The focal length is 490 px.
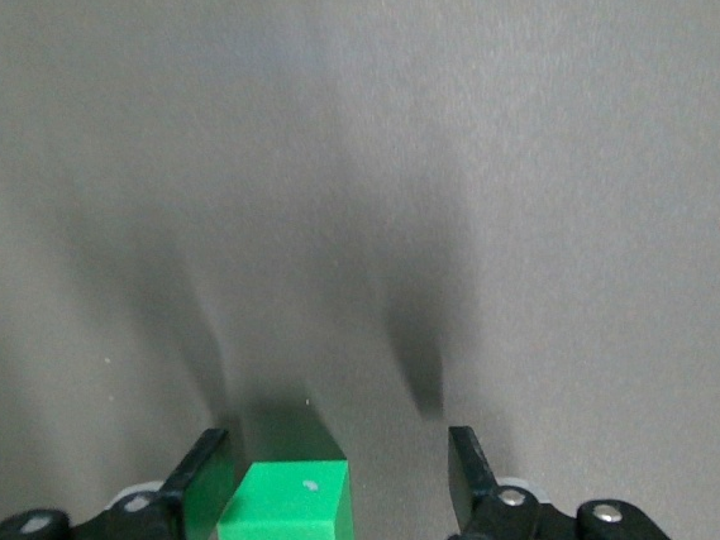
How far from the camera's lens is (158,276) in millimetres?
170

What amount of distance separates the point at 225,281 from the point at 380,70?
3.35 inches

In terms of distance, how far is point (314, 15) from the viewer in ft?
0.50

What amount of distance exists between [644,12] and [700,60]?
22 mm

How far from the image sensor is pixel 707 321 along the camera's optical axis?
0.15 meters

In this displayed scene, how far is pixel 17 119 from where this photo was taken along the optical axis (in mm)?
167

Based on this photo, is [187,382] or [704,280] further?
[187,382]

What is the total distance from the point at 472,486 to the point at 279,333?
0.267ft

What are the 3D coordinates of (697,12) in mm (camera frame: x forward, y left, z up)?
(141, -98, 75)

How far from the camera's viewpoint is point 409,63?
0.498 feet

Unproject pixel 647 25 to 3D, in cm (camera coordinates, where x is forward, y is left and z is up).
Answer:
(14.3, -8.4, 7.2)

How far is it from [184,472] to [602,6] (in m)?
0.18

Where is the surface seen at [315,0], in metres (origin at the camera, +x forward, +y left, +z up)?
(0.152, 0.013, 0.082)

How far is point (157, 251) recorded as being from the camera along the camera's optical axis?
169 mm

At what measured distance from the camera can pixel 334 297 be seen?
16.5 cm

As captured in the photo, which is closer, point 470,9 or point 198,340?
point 470,9

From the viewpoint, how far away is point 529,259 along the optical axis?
157 mm

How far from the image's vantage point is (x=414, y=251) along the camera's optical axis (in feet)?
0.53

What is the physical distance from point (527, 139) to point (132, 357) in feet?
0.50

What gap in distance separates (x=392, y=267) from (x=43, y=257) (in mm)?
122
